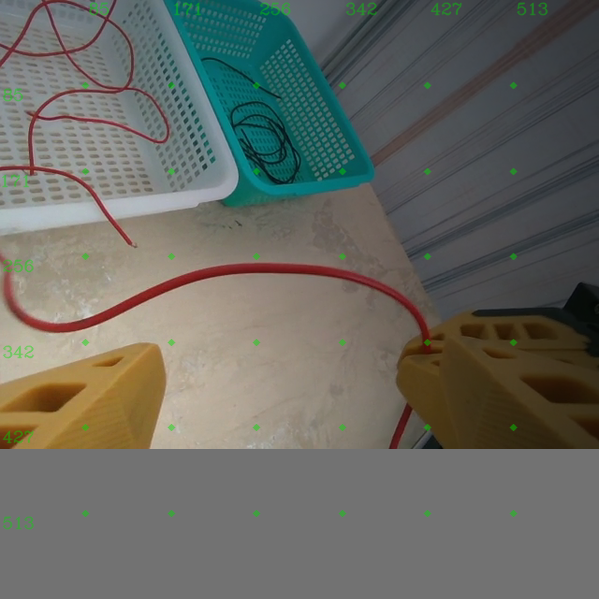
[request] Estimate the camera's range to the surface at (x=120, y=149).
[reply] 43.0 centimetres.
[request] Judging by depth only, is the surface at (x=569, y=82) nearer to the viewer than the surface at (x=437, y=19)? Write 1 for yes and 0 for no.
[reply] 1
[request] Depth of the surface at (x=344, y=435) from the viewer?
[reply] 45.0 centimetres.
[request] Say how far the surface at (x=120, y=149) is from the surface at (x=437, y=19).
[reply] 63.3 centimetres.
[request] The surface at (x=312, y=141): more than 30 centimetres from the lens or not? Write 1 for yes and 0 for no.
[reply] 1
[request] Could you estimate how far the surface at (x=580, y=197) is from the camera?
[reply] 58.6 centimetres.
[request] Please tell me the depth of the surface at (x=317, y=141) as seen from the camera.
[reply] 62.8 centimetres.
